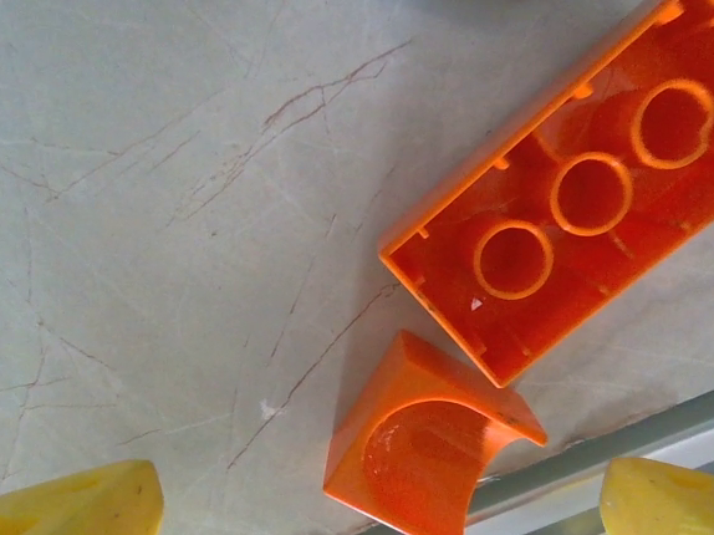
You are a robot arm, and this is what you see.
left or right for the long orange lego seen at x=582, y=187 right
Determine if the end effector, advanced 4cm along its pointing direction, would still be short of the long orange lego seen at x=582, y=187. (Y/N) N
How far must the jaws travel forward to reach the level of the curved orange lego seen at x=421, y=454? about 0.011m
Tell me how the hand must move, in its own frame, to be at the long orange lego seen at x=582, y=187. 0.036m right; 0.053m up; 0.017m forward
